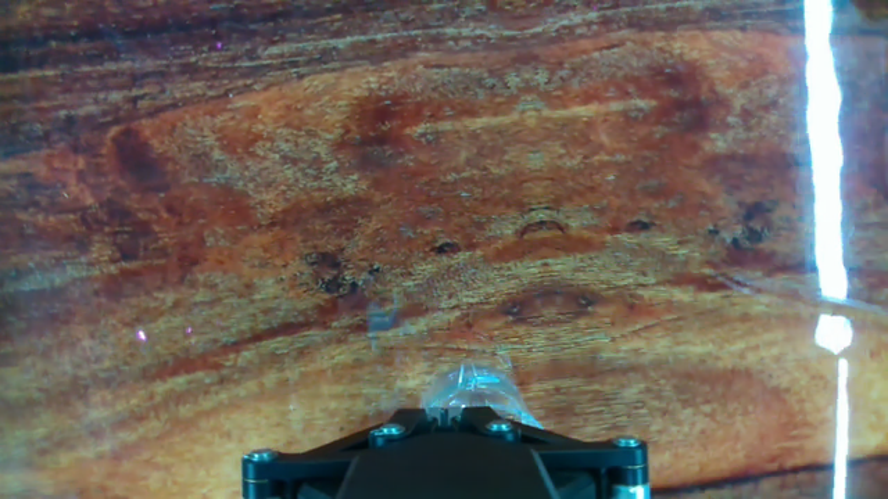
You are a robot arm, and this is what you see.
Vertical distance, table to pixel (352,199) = 0.000 m
